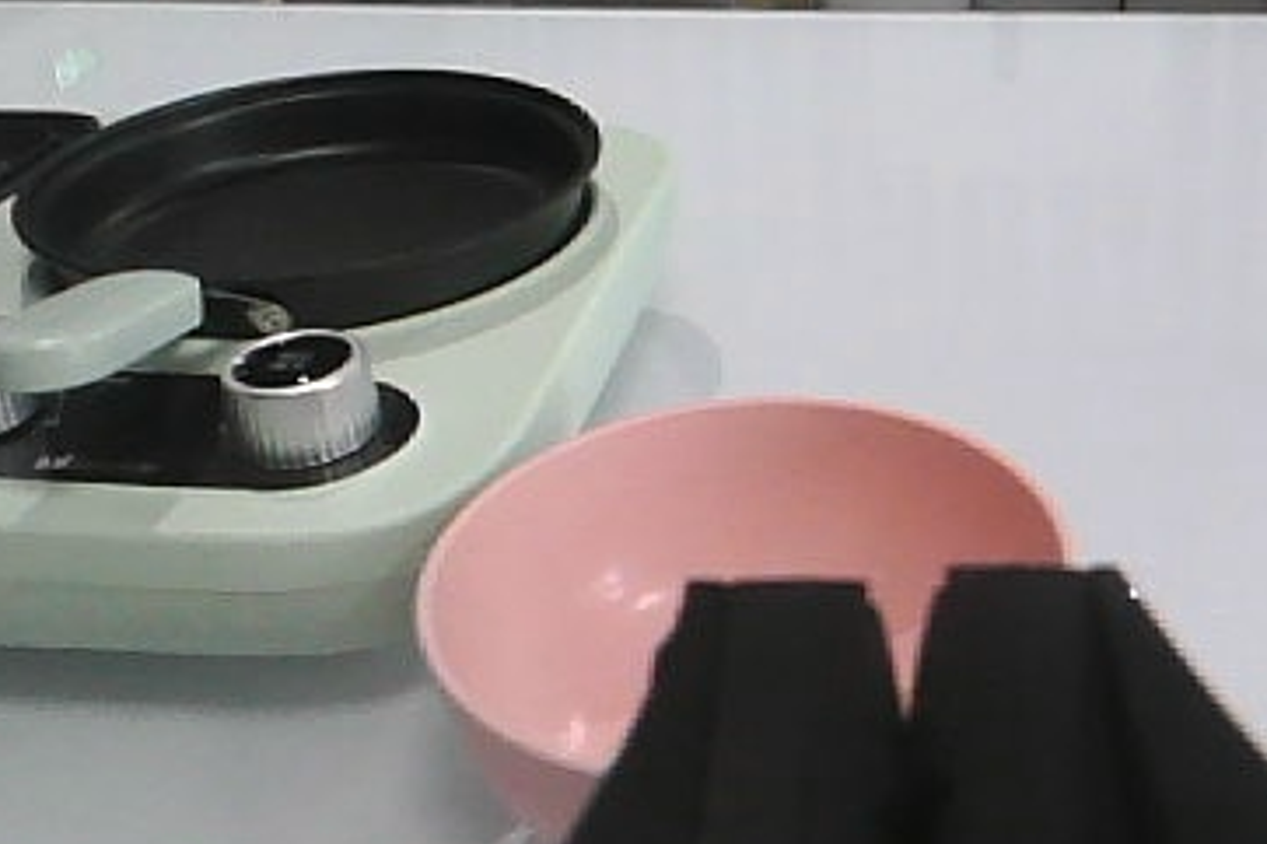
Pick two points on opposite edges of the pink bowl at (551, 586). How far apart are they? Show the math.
Actual size: about 12.9 cm
Opposite edges: (449, 692), (984, 448)
Apparent size = sqrt((984 - 449)^2 + (692 - 448)^2) = 588 px
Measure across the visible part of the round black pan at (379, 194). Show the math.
Actual size: about 15.8 cm
Opposite edges: (15, 218), (584, 184)
Apparent size = sqrt((584 - 15)^2 + (218 - 184)^2) = 570 px
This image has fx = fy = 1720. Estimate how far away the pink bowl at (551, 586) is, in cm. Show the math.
Depth = focal length * actual size / apparent size = 1720 * 12.9 / 588 = 37.7 cm
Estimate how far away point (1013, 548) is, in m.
0.374
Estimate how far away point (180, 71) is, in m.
0.848
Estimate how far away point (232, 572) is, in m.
0.370
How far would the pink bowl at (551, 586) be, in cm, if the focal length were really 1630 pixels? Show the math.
Depth = focal length * actual size / apparent size = 1630 * 12.9 / 588 = 35.8 cm
